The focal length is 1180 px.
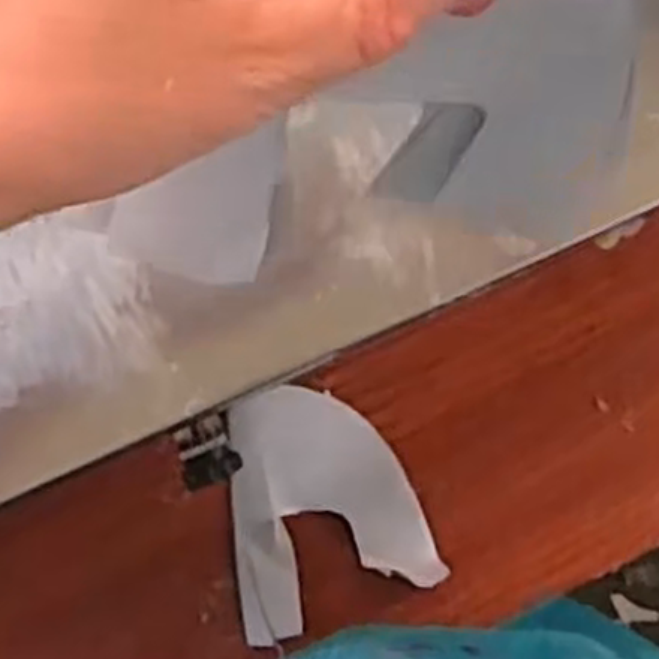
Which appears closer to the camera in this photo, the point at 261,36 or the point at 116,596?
the point at 261,36

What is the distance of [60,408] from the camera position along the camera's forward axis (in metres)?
0.421

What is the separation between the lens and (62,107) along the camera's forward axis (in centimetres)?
21.0

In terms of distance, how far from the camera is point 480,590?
0.598 m

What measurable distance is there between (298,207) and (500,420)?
0.744ft

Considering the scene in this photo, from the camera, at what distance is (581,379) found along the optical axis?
2.042ft

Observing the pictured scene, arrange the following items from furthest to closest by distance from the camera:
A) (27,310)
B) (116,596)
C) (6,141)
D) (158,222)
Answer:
1. (116,596)
2. (27,310)
3. (158,222)
4. (6,141)

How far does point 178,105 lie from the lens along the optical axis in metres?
0.219

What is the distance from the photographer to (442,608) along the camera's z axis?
1.951 ft

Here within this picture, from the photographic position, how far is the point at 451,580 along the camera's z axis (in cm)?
59.9

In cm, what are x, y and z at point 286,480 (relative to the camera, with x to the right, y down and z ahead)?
(-2.2, 7.6, 60.2)

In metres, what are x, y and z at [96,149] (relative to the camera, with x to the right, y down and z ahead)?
(-0.043, -0.033, 0.217)

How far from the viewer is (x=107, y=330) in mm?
425

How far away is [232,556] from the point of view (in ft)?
1.962

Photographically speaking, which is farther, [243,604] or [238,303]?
[243,604]

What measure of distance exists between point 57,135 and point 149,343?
217 mm

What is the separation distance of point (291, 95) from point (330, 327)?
7.99 inches

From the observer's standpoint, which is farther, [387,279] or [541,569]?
[541,569]

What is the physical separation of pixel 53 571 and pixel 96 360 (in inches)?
7.51

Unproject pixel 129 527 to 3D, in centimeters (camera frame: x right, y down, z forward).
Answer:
(-9.8, 9.7, 58.1)

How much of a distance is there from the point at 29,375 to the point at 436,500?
259 mm

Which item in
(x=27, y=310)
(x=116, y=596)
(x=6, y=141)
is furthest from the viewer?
(x=116, y=596)

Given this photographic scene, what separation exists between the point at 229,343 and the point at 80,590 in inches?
8.28
